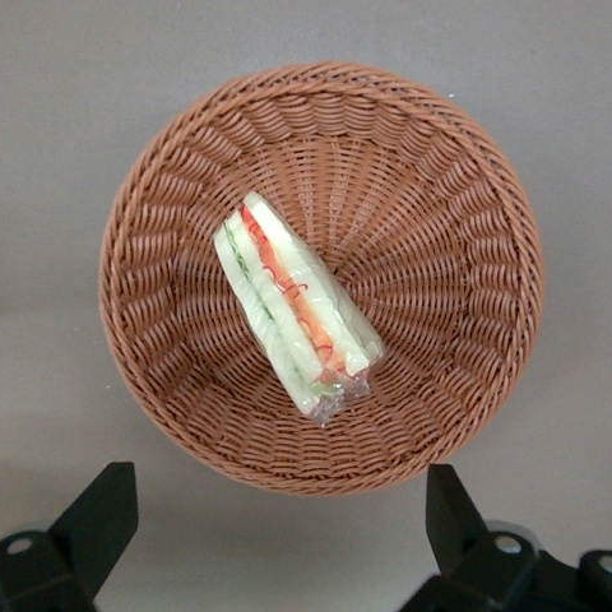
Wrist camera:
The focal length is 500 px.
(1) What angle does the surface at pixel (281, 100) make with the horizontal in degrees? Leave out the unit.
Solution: 66
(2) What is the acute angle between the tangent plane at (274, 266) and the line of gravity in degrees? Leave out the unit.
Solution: 46
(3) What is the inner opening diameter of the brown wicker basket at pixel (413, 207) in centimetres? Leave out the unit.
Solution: 27
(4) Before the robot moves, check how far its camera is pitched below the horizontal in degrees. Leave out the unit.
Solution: 75
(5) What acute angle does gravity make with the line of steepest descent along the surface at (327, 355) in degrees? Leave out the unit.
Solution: 54
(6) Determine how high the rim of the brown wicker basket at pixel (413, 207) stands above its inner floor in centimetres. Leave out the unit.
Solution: 4
